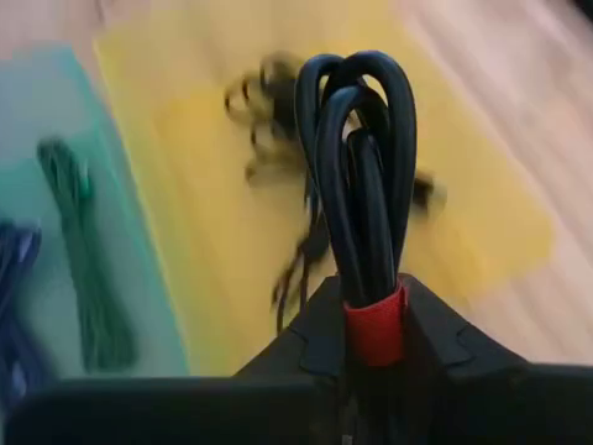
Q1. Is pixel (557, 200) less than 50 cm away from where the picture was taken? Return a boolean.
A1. true

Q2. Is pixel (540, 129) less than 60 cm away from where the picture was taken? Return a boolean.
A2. true

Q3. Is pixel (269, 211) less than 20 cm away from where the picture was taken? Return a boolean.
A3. false

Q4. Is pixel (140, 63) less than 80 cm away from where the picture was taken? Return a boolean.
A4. true

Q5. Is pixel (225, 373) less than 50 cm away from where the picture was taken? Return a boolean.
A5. true

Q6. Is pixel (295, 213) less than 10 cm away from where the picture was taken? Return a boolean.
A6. false

